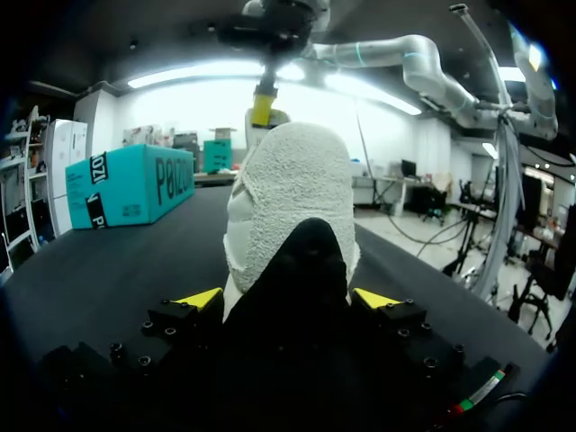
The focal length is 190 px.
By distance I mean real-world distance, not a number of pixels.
A straight line from pixel [240, 101] to pixel [285, 175] would be 3.35m long.
A straight line from pixel [356, 130] to pixel [147, 282] would be 3.92m long.
A straight line from pixel [160, 112] to pixel [400, 198] would be 4.93m long.
The camera's distance to pixel [240, 101] is greater than its distance to pixel [147, 282] by 2.52m.
